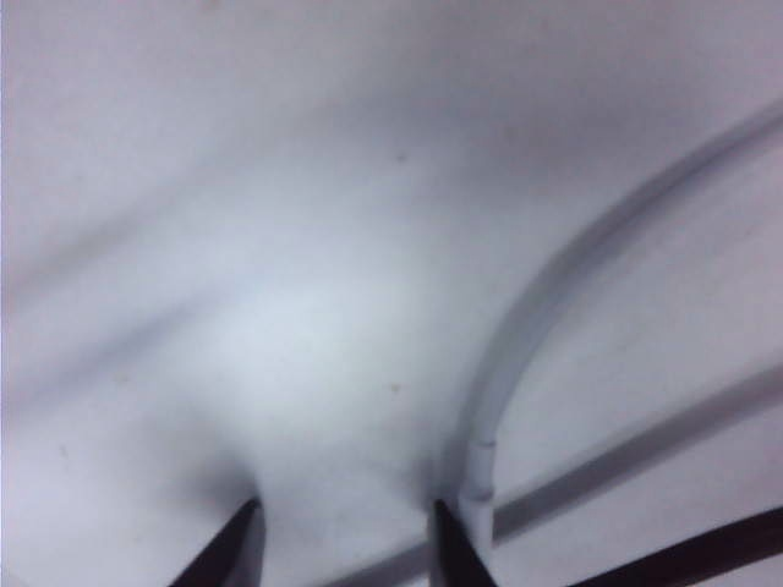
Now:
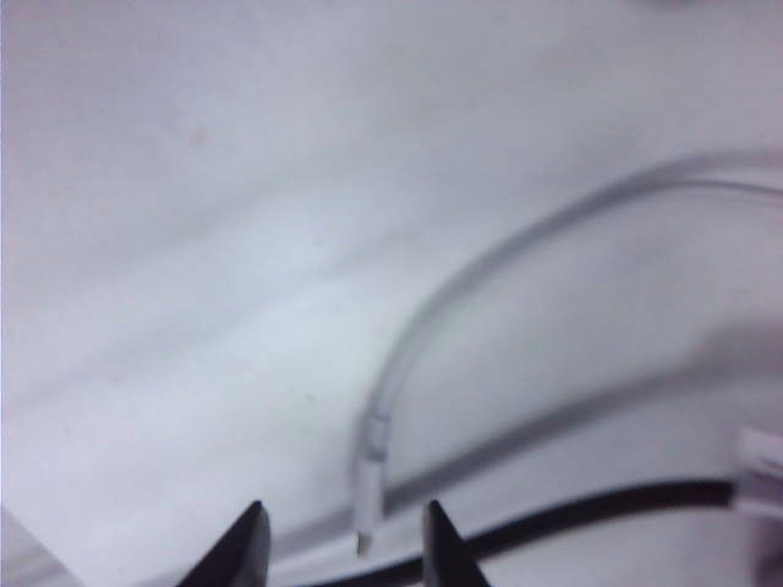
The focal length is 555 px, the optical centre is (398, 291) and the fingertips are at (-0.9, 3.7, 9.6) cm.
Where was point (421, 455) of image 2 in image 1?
[528, 474]
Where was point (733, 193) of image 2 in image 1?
out of view
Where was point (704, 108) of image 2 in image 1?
out of view
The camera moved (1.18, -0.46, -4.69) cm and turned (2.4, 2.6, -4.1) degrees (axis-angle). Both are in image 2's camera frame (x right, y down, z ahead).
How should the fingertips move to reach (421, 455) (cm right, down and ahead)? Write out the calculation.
Match in image 1: (528, 474)
Lens distortion: small
Corrected for the turn = (528, 474) rotated by (-2.4, -2.6, 4.1) degrees = (489, 506)
Disparity in x = 489 - 421 = 68 px
Pixels from centre = 489 - 398 = 91 px
Depth = (focal length * move right - pixels from centre * move ahead) / disparity = (555 * 1.18 - 91 * (-4.69)) / 68 = (654.9 - (-426.79)) / 68 = 1081.69 / 68 = 15.9 cm
Right of the camera = (x - centre x) * depth / focal length = (421 - 398) * 15.9 / 555 = 0.7 cm
Down from the camera = (y - centre y) * depth / focal length = (455 - 291) * 15.9 / 555 = 4.7 cm
Offset = (right, down, depth) - fingertips = (0.7, 4.7, 15.9) - (-0.9, 3.7, 9.6) = (1.6, 1.0, 6.3) cm
Between the fingers? no
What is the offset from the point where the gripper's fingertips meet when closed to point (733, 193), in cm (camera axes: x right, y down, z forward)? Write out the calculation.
Match in image 1: out of view, so can't triangulate
Depth by eye ~ 14.4 cm
Right of the camera = (x - centre x) * depth / focal length = (733 - 398) * 14.4 / 555 = 8.7 cm
Down from the camera = (y - centre y) * depth / focal length = (193 - 291) * 14.4 / 555 = -2.5 cm
Offset = (right, down, depth) - fingertips = (8.7, -2.5, 14.4) - (-0.9, 3.7, 9.6) = (9.6, -6.2, 4.8) cm
Between the fingers? no
